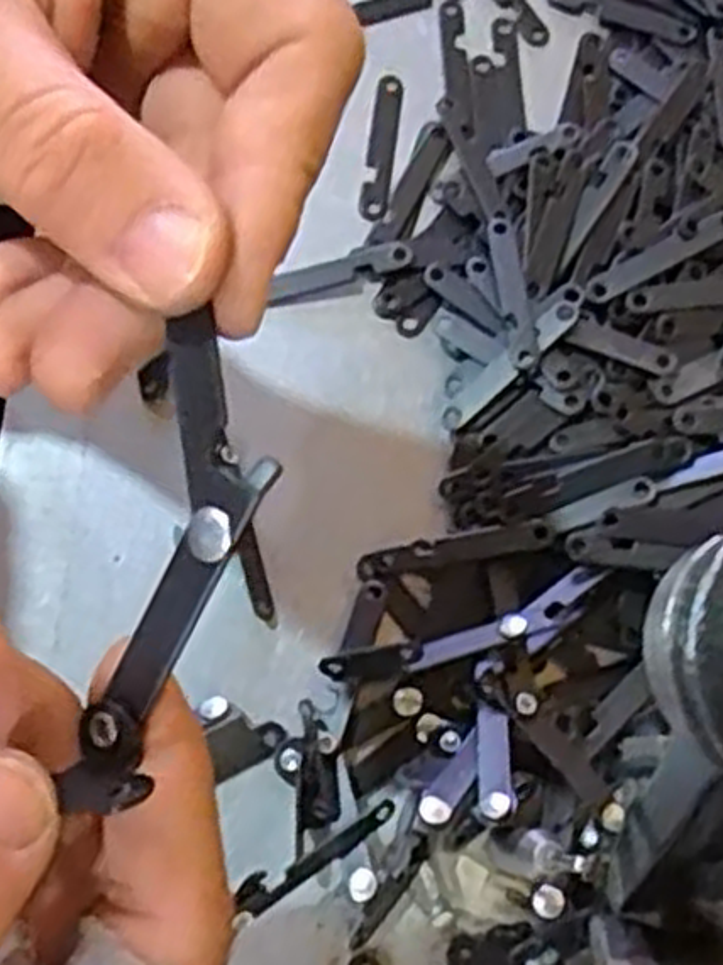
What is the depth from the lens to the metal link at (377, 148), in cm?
37.2
